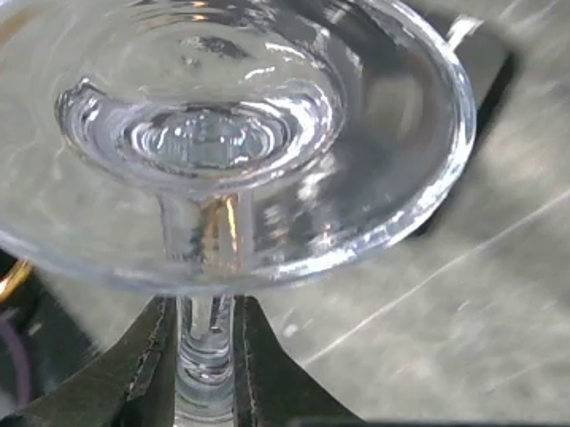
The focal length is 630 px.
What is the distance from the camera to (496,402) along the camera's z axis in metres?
0.38

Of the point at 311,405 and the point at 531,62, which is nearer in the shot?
the point at 311,405

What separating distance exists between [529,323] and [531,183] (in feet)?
0.27

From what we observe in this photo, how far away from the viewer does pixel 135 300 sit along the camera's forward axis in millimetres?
534

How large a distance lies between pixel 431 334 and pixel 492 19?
0.20 meters

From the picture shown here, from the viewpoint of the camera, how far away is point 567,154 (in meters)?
0.38

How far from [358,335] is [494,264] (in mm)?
101

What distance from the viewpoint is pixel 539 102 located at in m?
0.39

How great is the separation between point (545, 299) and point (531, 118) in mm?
109

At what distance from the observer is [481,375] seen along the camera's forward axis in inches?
15.20

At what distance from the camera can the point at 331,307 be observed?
0.44 metres

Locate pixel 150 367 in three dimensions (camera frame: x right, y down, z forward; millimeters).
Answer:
(-21, 23, 93)

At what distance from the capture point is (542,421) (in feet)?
1.20

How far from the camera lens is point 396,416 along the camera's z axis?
16.09 inches

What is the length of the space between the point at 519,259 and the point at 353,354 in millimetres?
124

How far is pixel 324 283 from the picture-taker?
0.45 m

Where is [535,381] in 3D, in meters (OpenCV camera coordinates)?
(0.144, 0.097, 0.371)

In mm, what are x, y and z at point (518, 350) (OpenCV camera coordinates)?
(137, 81, 378)

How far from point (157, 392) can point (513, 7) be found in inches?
15.21
